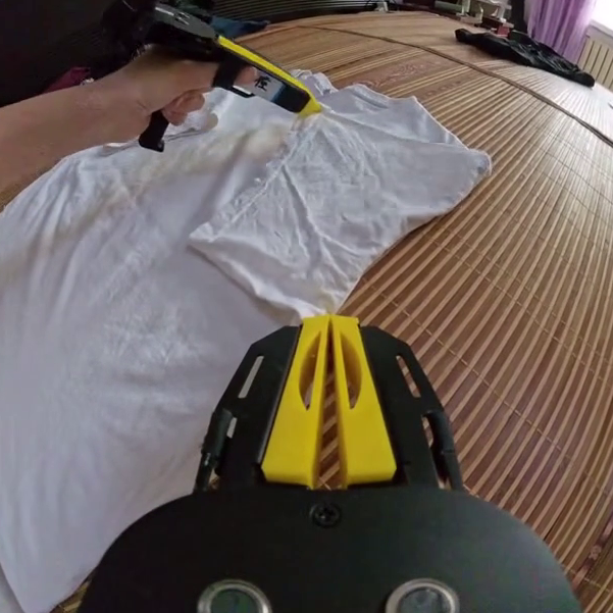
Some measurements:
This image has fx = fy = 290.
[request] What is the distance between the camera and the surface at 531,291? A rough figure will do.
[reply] 9 in.
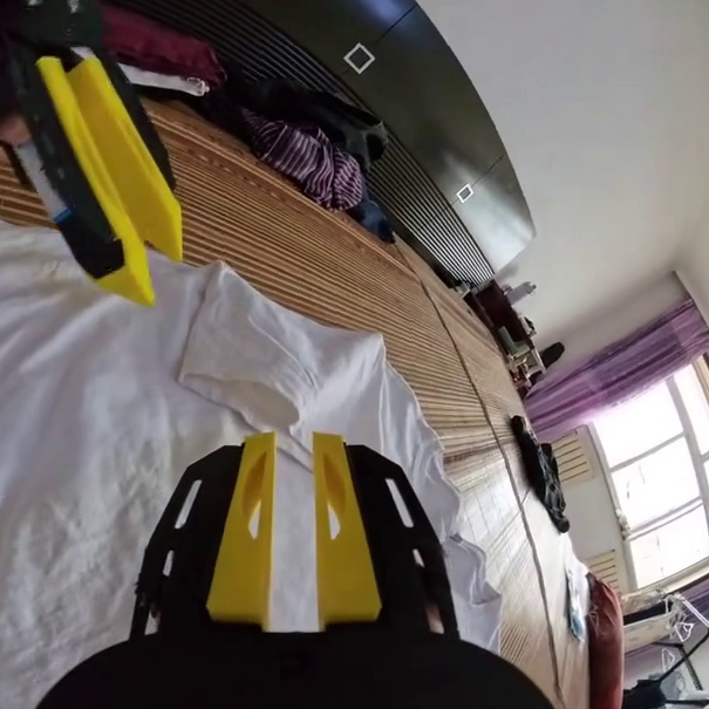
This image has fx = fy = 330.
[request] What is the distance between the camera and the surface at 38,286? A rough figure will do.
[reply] 6 in.
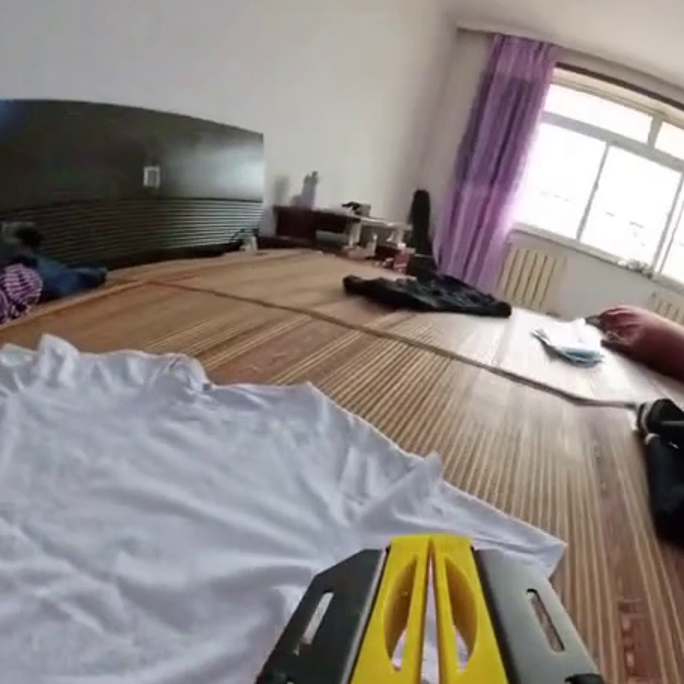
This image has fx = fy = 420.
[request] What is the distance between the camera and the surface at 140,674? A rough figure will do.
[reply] 10 in.
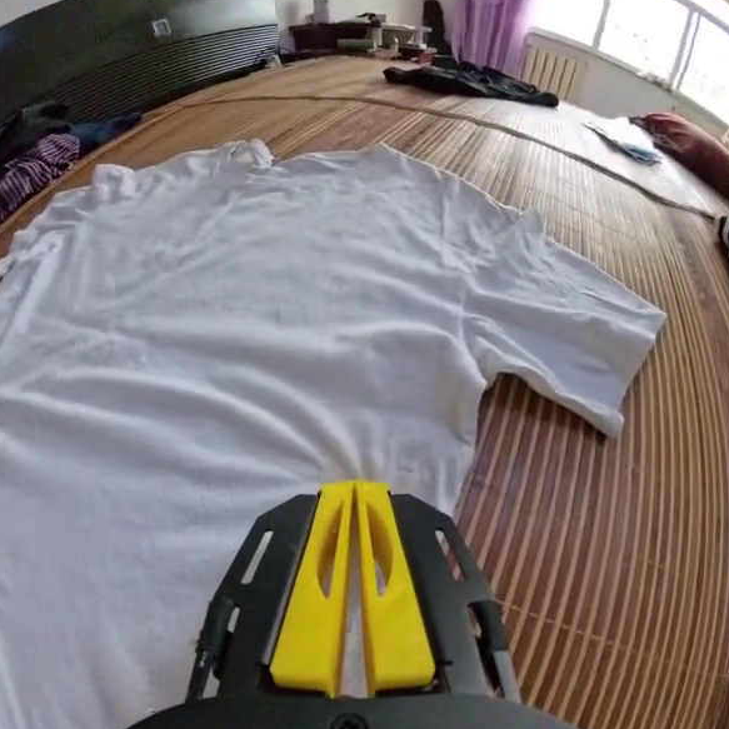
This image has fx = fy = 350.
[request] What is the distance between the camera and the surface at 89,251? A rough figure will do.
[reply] 16 in.
